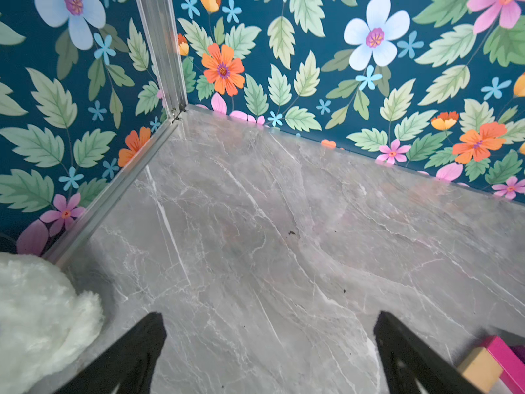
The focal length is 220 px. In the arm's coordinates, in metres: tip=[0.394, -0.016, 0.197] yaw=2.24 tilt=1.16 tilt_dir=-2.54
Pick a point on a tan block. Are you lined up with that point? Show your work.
Tan block: pixel (479, 368)
Spot straight below the gripper: (248, 363)
Error right in the image ≈ 0.267 m
Error up in the image ≈ -0.003 m
Image right, in the arm's axes = (cos(yaw), sin(yaw)) = (cos(2.24), sin(2.24)) = (-0.620, 0.784)
Image up, in the arm's axes = (-sin(yaw), cos(yaw)) = (-0.784, -0.620)
Move = error right × image right + error up × image up = 0.267 × (-0.620, 0.784) + (-0.003) × (-0.784, -0.620) = (-0.163, 0.211) m
Target = tip + move = (0.394, -0.016) + (-0.163, 0.211) = (0.231, 0.195) m
Distance to move = √((-0.163)² + 0.211²) = 0.267 m
Lined up (within 0.02 m)? 0.267 ≥ 0.02, so no
